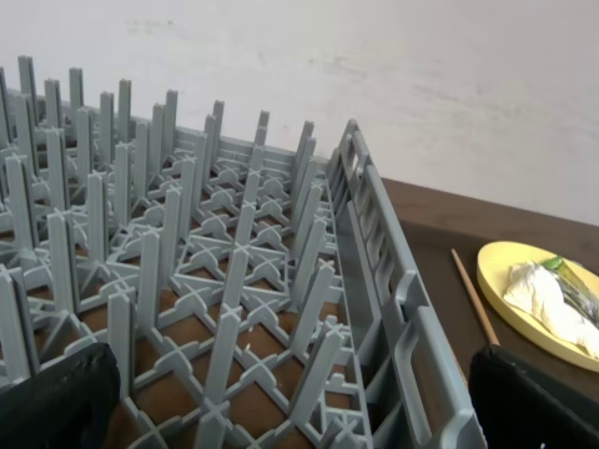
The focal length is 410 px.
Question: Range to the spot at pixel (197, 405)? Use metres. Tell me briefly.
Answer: The spot at pixel (197, 405) is at a depth of 0.241 metres.

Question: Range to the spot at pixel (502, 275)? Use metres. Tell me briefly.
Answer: The spot at pixel (502, 275) is at a depth of 0.458 metres.

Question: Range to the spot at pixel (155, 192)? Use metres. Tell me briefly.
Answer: The spot at pixel (155, 192) is at a depth of 0.411 metres.

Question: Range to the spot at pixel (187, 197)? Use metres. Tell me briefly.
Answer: The spot at pixel (187, 197) is at a depth of 0.337 metres.

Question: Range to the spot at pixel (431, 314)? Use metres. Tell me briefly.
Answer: The spot at pixel (431, 314) is at a depth of 0.223 metres.

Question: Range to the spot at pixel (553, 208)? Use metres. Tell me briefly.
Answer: The spot at pixel (553, 208) is at a depth of 0.670 metres.

